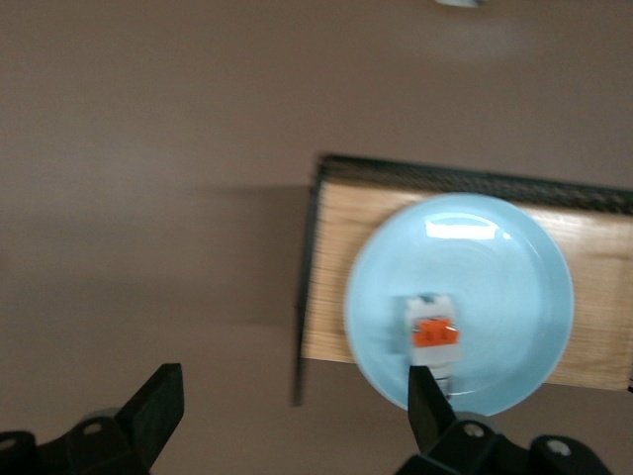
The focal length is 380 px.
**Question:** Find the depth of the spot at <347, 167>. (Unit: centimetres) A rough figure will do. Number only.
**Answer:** 25

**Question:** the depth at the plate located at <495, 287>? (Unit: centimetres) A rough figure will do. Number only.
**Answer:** 33

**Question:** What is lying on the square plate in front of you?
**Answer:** The plate is round, not square; a small white and orange object is on it.

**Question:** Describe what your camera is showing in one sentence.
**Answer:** A round light blue plate with a small white and orange object on it sits on a dark-edged wooden surface, with two black gripper fingers at the bottom of the view.

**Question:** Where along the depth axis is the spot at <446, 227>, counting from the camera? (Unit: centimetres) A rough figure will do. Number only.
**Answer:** 32

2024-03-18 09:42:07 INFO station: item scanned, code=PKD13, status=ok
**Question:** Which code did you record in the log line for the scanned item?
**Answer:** PKD13

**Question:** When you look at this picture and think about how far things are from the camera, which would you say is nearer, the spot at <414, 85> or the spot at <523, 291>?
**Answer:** spot at <523, 291>

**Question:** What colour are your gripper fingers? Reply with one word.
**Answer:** Black

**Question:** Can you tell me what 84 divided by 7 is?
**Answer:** It's 12.

